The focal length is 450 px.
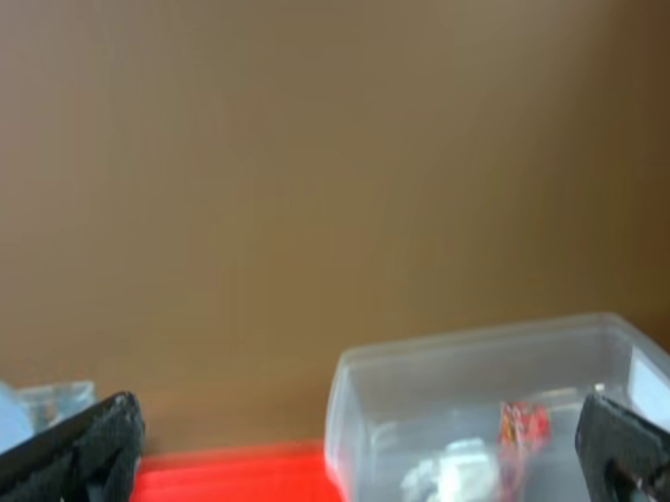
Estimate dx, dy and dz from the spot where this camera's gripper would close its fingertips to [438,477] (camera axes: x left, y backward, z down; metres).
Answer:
(-0.079, -0.265, 0.148)

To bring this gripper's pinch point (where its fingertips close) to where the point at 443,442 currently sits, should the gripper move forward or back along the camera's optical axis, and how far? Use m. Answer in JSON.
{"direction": "forward", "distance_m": 0.402}

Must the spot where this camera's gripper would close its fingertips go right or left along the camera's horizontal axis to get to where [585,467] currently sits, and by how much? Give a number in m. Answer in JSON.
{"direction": "right", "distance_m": 0.046}

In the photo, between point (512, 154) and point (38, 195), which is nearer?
point (512, 154)

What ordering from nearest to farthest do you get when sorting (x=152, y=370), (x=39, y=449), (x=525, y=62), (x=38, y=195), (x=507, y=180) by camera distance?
(x=39, y=449)
(x=525, y=62)
(x=507, y=180)
(x=38, y=195)
(x=152, y=370)

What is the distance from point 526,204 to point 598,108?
0.149 m

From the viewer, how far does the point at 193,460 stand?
0.554 meters

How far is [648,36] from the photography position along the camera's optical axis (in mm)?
530

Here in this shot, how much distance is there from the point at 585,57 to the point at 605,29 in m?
0.038

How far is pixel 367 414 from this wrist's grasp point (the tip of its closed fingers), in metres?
0.464

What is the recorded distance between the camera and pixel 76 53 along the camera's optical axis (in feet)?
2.001

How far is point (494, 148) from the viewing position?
1.933ft

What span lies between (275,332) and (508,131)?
44.2 centimetres

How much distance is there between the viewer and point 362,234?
643mm

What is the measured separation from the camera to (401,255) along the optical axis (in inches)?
25.39

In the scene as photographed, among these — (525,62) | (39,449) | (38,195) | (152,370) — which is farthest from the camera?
(152,370)

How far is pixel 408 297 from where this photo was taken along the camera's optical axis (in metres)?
0.662

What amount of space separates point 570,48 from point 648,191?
0.219m

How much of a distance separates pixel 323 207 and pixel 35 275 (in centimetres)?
46.0

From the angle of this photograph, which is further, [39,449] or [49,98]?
[49,98]

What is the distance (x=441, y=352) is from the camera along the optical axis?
49.9 centimetres

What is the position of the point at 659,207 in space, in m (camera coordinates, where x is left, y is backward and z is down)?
(-0.441, -0.586, -0.060)

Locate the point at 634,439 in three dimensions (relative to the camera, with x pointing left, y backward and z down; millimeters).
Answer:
(-51, -73, 32)

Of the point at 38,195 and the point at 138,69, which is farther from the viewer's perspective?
the point at 38,195

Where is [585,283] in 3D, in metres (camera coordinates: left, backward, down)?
(-0.360, -0.629, 0.047)

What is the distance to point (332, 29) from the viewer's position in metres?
0.570

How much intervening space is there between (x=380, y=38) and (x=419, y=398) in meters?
0.444
